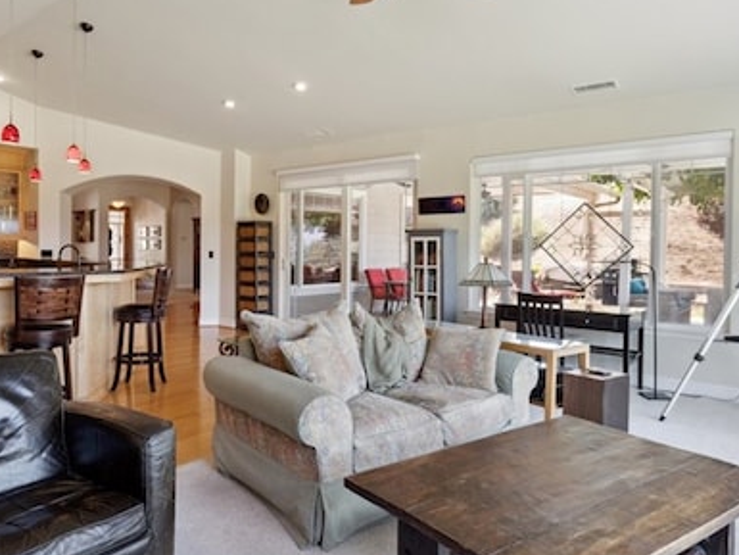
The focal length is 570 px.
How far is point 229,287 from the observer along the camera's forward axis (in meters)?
8.40

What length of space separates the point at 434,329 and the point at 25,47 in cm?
484

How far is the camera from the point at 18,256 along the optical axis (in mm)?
7128

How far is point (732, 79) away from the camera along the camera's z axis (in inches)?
190

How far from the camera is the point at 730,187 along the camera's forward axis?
508 cm

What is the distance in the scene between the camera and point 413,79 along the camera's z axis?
5.35 m

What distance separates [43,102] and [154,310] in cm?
397

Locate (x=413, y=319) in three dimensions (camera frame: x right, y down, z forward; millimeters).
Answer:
(261, 257, 3623)

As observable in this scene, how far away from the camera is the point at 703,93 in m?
5.05

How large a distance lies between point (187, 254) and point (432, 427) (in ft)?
36.8

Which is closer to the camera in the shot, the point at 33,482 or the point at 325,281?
the point at 33,482

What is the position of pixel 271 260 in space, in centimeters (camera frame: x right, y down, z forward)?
(-149, -27, 839)

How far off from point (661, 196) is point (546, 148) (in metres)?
1.12

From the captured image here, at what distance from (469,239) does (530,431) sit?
13.0 feet

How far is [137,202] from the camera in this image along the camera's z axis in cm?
1303

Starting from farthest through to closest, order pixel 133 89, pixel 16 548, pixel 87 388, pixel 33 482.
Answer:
pixel 133 89
pixel 87 388
pixel 33 482
pixel 16 548

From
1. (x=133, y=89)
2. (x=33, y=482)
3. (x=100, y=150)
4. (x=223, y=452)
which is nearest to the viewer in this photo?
(x=33, y=482)

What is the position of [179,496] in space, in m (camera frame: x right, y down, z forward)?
(-0.98, 1.12, 2.90)

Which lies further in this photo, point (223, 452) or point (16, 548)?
point (223, 452)

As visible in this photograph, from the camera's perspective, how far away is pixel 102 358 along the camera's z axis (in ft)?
15.1

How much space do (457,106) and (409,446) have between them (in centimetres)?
412

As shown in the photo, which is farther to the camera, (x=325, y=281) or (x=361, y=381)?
(x=325, y=281)

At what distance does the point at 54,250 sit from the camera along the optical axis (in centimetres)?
713
